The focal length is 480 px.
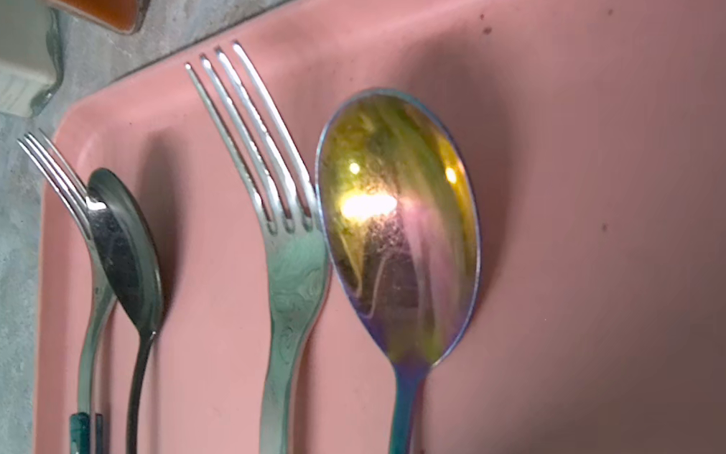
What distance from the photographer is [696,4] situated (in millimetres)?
70

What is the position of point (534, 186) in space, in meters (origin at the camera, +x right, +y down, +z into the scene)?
(0.030, -0.006, 0.082)

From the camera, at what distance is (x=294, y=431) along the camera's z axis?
0.113 m

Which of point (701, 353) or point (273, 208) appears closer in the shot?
point (701, 353)

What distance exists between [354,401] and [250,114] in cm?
6.8

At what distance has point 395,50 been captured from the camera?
4.03 inches

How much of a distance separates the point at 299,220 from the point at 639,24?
7.4 centimetres

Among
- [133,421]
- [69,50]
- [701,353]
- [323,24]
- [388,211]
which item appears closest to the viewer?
[701,353]

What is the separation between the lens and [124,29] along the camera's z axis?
0.598ft

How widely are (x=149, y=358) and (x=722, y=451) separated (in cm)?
14.9

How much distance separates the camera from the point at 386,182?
0.088 m

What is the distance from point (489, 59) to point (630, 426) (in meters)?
0.063

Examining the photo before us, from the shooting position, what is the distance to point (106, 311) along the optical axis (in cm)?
17.0

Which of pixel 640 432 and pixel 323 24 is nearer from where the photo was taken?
pixel 640 432

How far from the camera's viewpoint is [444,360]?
8.9 centimetres

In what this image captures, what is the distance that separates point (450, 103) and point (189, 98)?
0.082 meters

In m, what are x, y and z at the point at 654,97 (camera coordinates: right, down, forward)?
(0.044, -0.018, 0.072)

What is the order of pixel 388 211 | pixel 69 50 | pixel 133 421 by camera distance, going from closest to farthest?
pixel 388 211
pixel 133 421
pixel 69 50

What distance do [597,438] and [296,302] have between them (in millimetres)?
68

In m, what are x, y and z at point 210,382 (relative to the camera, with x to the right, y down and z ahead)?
(-0.041, 0.040, 0.134)

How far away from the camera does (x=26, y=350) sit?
0.237 metres

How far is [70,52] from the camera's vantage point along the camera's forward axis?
0.221 meters
